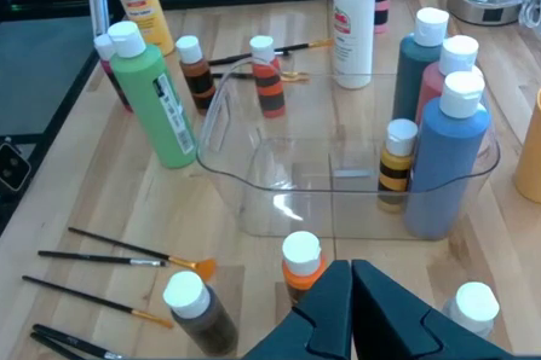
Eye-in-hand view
Question: Moving from the white bottle at (x=347, y=51) to the smooth white cap at (x=185, y=294), does the horizontal pixel coordinate increase?
Answer: no

Question: From the viewpoint of someone looking back toward the camera, is the white bottle at (x=347, y=51) right of the smooth white cap at (x=185, y=294)?
Answer: no

Question: For an observer way out past the white bottle at (x=347, y=51) and the smooth white cap at (x=185, y=294), facing the camera, which would be the background object, the smooth white cap at (x=185, y=294) or the white bottle at (x=347, y=51)?
Answer: the smooth white cap

Question: If this were one lens of a stereo pair, which would show the smaller disparity between left and right images: the white bottle at (x=347, y=51) or the smooth white cap at (x=185, y=294)?
Answer: the white bottle

